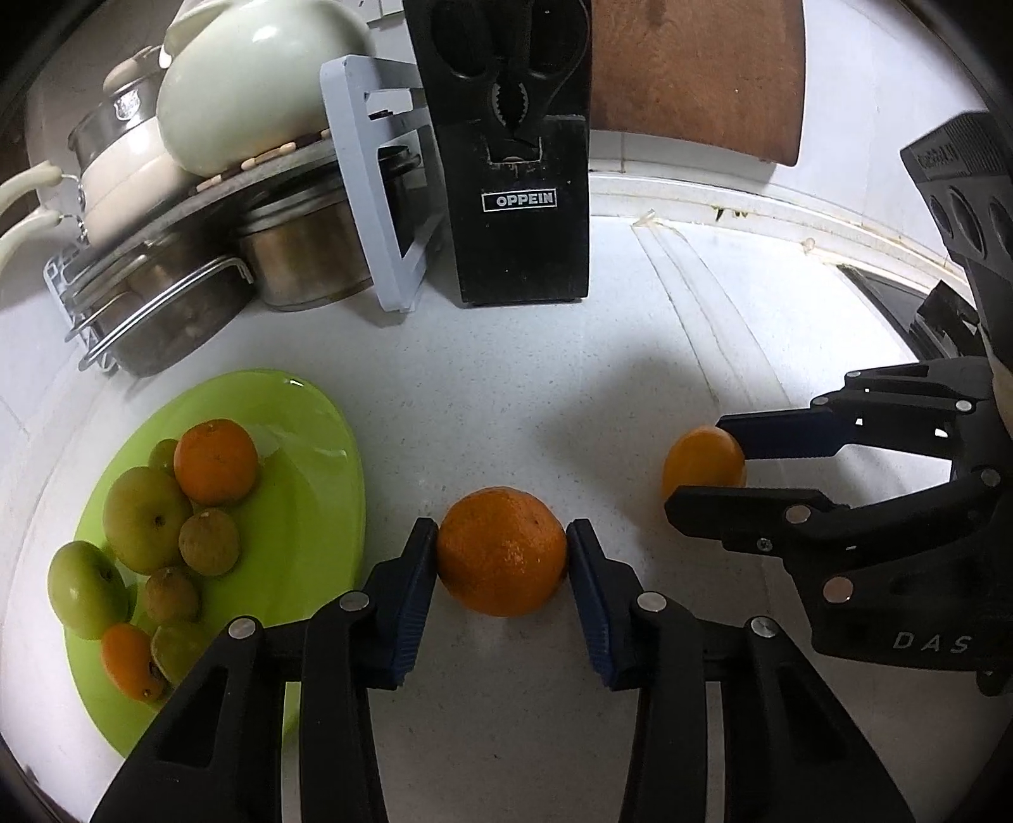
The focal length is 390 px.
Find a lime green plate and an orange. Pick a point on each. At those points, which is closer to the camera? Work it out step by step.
Lime green plate: at (301, 521), depth: about 13.8 cm
Orange: at (501, 544), depth: about 10.0 cm
Comparison: 10.0 < 13.8
Answer: orange
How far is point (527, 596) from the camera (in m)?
0.100
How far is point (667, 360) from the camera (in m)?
0.195
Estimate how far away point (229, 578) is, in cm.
12.7
